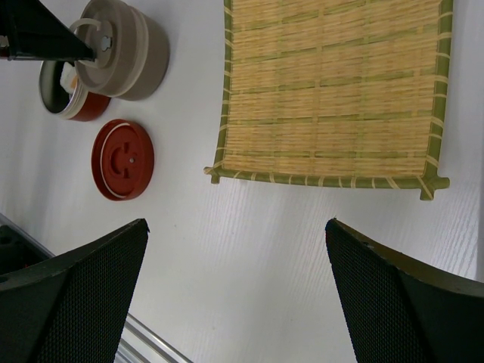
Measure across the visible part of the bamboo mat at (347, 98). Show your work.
True span: about 21.1 cm
Endpoints: (223, 96), (446, 100)
Span in the image = sqrt((446 - 223)^2 + (100 - 96)^2) = 223 px
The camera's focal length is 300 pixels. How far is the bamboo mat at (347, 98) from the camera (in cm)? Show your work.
Depth = focal length * true span / span in the image = 300 * 21.1 / 223 = 28.4 cm
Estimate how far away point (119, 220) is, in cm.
44.2
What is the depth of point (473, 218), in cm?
22.6
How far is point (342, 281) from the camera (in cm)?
12.9
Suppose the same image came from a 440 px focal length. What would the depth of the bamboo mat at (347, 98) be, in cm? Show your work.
Depth = focal length * true span / span in the image = 440 * 21.1 / 223 = 41.6 cm
